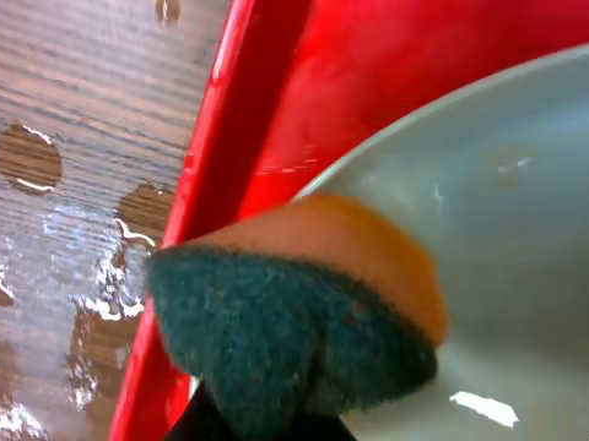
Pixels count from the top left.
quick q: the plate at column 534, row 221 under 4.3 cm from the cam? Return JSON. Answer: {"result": false}
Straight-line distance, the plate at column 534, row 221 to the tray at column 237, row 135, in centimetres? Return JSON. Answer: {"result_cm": 6.8}
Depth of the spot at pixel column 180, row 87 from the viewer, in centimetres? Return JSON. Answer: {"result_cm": 9.4}
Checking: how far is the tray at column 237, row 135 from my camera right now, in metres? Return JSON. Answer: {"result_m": 0.089}
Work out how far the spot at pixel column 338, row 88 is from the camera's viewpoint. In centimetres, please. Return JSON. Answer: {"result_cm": 9.1}
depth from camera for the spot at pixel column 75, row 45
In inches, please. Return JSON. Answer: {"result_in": 3.6}
